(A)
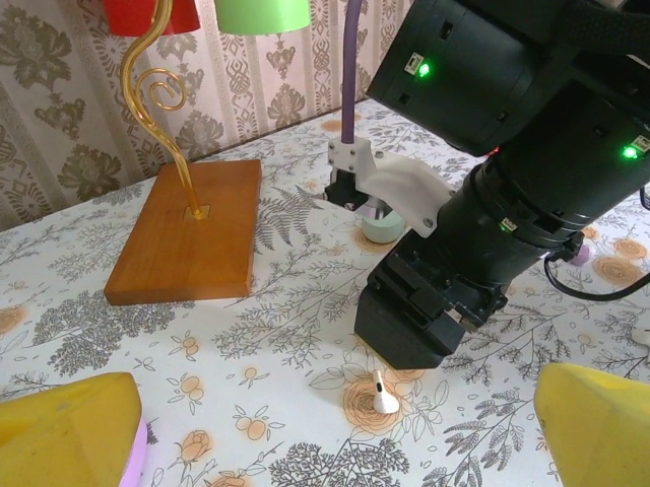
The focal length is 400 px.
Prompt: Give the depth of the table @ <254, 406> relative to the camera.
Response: roughly 268 millimeters

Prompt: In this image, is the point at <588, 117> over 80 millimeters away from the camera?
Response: yes

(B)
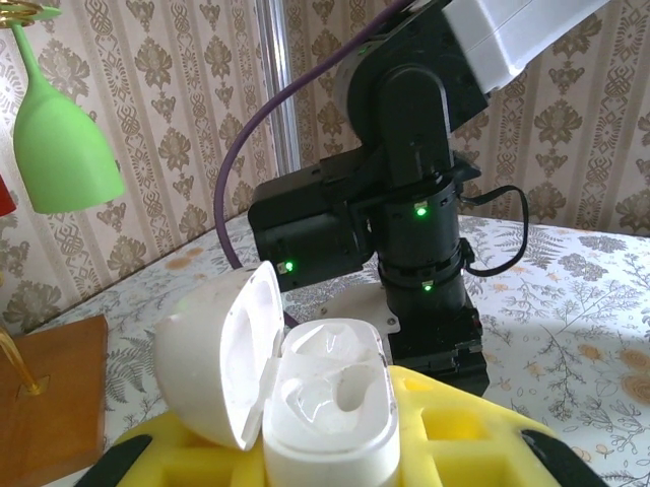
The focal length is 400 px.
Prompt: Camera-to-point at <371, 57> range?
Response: roughly 187 millimeters

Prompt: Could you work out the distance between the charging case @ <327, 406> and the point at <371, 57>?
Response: roughly 171 millimeters

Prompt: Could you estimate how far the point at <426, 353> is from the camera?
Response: roughly 262 millimeters

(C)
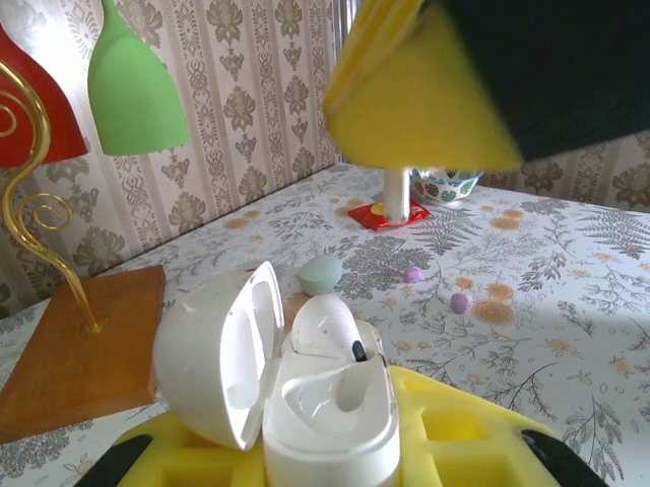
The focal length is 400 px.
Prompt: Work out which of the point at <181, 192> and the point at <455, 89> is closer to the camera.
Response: the point at <455, 89>

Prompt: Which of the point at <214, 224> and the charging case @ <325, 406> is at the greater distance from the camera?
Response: the point at <214, 224>

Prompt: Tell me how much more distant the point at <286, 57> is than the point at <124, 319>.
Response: roughly 306 millimeters

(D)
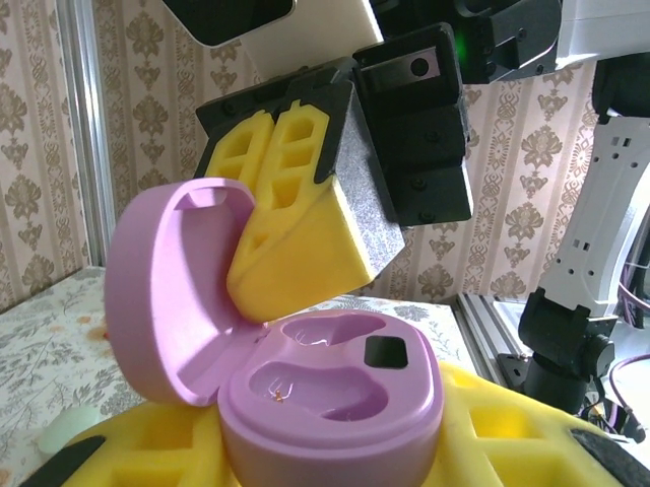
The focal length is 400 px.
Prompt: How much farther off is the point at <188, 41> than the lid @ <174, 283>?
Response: roughly 612 millimeters

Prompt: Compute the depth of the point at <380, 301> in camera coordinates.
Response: roughly 722 millimeters

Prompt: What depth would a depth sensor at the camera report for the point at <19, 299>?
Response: roughly 642 millimeters

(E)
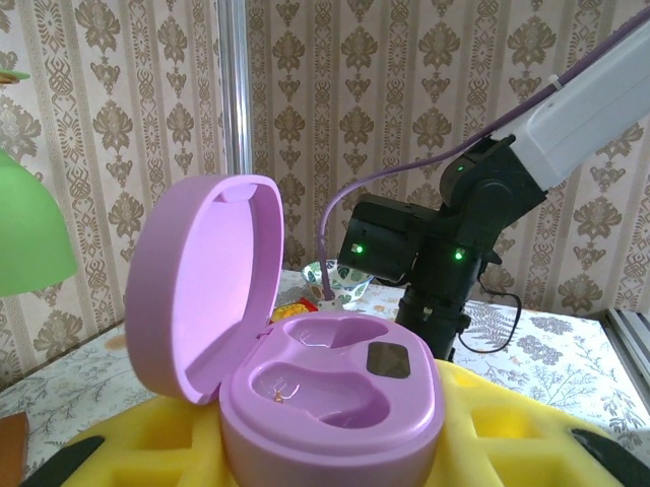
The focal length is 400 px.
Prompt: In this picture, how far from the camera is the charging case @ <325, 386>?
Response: roughly 74 millimeters

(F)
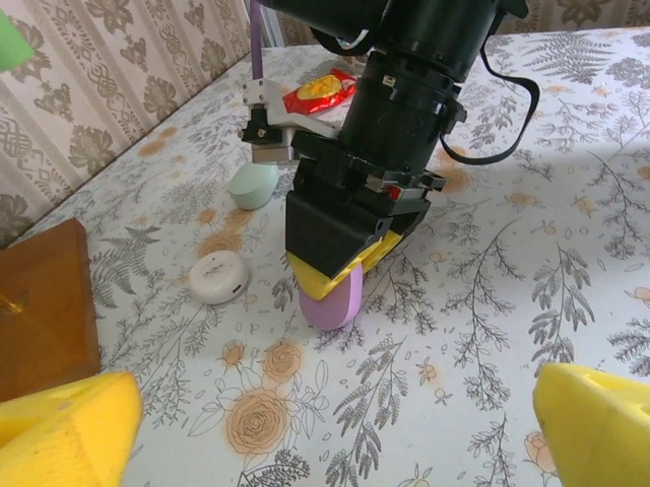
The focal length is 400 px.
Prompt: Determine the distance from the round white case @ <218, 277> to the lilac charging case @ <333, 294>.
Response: roughly 105 millimeters

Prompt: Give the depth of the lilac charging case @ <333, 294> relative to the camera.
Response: roughly 259 millimeters

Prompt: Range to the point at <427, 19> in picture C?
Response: roughly 64 millimeters

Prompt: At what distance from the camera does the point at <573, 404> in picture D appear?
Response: roughly 439 millimeters

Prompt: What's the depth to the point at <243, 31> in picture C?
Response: roughly 630 millimeters

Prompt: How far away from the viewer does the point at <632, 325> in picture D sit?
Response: roughly 693 millimeters

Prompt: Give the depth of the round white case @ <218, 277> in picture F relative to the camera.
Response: roughly 312 millimeters

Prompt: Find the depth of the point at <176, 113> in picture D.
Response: roughly 725 millimeters

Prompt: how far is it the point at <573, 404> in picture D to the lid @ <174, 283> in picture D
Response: roughly 506 millimeters

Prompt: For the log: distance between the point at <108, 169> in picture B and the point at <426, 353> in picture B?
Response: roughly 344 millimeters

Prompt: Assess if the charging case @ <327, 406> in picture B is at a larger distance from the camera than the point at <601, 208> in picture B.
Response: no

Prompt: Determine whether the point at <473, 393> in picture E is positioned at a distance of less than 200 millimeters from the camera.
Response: yes

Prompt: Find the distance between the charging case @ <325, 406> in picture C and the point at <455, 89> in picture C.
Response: roughly 57 millimeters

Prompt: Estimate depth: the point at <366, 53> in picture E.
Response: roughly 709 millimeters

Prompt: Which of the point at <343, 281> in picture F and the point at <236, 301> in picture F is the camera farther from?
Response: the point at <236, 301> in picture F

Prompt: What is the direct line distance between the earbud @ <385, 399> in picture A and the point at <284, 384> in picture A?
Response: roughly 72 millimeters

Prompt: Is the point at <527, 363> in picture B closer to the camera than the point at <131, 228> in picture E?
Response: yes

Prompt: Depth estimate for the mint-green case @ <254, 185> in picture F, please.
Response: roughly 386 millimeters

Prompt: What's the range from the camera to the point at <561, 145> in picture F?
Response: roughly 368 millimeters

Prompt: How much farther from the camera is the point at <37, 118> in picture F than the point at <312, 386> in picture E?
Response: 397 millimeters

